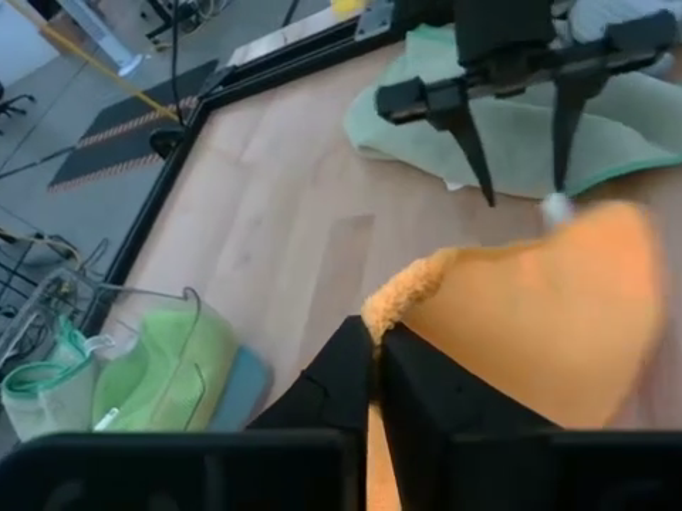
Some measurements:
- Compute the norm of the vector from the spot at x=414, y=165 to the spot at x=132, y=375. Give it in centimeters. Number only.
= 31.5
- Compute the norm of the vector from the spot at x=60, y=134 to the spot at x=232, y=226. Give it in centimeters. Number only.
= 423.1
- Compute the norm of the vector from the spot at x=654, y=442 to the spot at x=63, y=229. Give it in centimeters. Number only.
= 343.7
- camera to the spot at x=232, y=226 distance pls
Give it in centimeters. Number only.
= 53.4
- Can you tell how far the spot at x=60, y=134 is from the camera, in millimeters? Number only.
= 3921
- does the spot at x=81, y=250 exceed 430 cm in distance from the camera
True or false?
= False.
